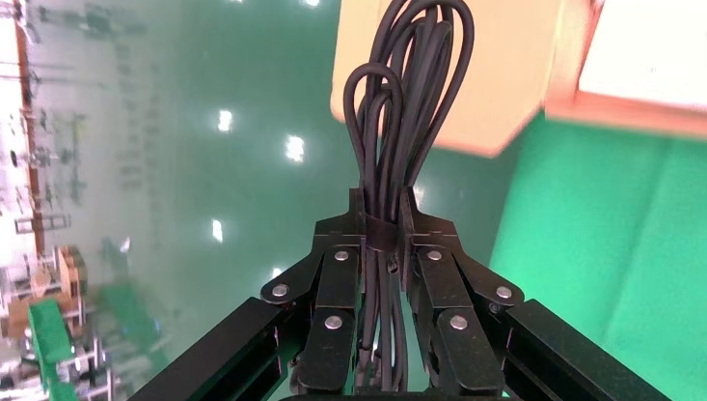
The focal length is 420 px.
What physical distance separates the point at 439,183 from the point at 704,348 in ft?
0.722

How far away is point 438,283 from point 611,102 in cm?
24.9

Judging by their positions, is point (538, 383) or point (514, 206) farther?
point (514, 206)

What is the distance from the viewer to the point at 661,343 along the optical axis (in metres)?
0.275

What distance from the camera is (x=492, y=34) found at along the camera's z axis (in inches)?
13.24

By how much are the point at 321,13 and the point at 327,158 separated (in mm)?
169

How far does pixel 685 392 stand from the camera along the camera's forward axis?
10.56 inches

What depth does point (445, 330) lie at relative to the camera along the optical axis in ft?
0.297

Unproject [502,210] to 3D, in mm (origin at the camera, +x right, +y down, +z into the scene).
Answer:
(123, 8, 346)

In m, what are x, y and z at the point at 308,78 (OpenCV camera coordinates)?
(-0.055, -0.149, 0.511)

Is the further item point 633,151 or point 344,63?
point 344,63

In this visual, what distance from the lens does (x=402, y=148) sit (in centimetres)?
15.2

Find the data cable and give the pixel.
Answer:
[410,102]

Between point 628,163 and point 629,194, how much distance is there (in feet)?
0.069

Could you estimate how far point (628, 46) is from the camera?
0.898 ft

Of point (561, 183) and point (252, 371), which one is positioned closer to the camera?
point (252, 371)

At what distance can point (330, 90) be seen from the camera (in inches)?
19.13

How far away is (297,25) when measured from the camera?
51.4 centimetres
